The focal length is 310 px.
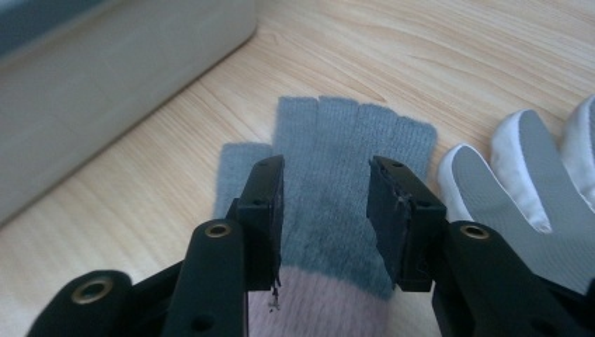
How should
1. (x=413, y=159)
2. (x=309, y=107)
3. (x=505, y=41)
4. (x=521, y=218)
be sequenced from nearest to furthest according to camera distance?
(x=521, y=218) → (x=413, y=159) → (x=309, y=107) → (x=505, y=41)

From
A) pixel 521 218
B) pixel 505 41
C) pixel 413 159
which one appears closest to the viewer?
pixel 521 218

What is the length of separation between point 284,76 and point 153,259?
13.8 centimetres

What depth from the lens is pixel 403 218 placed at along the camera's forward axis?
7.4 centimetres

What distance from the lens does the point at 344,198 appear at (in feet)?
0.46

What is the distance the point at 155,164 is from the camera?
178mm

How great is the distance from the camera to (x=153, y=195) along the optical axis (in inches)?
6.62

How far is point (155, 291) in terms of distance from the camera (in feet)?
0.20

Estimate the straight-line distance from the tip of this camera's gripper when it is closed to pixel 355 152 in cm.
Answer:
5.8

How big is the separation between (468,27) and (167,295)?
0.26 metres

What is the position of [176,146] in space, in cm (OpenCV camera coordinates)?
(-7.3, -1.3, 18.4)

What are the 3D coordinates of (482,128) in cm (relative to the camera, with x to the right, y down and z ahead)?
(10.9, -2.3, 17.9)

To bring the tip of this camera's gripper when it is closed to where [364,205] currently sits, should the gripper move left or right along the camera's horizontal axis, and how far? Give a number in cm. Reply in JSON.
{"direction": "right", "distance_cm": 2.1}

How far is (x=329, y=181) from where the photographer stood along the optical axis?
0.15 meters

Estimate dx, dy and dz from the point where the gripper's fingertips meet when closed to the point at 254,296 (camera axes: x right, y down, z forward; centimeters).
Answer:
(-2.5, 4.4, 0.7)

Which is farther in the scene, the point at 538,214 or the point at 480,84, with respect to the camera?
the point at 480,84

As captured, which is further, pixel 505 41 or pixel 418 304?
pixel 505 41

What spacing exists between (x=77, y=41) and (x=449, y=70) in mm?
212

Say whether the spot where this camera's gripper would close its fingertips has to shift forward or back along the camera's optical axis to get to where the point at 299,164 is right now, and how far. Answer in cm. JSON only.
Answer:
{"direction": "forward", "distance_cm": 4.9}

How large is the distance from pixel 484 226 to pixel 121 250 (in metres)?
0.16

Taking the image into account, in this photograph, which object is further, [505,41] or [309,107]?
[505,41]

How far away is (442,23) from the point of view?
9.01 inches

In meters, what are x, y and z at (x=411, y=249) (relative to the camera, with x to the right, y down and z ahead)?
(0.028, 0.020, 0.073)

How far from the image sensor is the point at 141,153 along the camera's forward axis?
0.18 m

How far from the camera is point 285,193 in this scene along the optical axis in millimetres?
149

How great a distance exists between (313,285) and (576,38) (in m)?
0.25

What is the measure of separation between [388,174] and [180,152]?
0.13m
